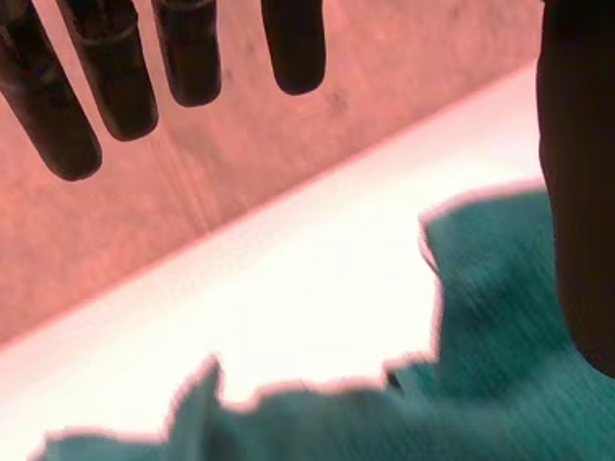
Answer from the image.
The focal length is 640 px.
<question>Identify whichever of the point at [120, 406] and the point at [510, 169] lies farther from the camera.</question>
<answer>The point at [510, 169].</answer>
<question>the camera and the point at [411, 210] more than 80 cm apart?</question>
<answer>No.</answer>
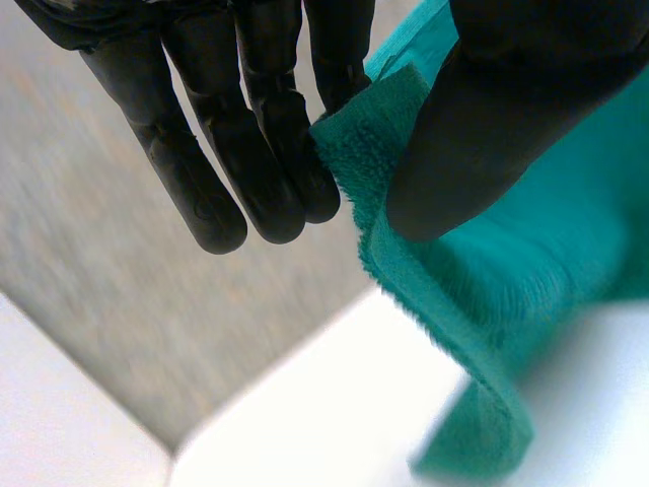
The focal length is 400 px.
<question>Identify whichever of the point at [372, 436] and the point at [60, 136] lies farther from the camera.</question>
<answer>The point at [60, 136].</answer>
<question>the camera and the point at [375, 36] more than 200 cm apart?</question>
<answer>No.</answer>
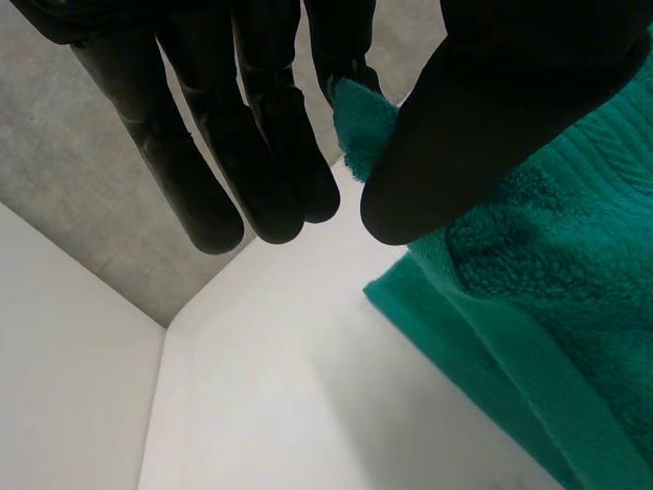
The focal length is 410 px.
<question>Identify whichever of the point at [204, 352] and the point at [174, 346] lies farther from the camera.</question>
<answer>The point at [174, 346].</answer>
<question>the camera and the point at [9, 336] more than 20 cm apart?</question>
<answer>Yes.</answer>
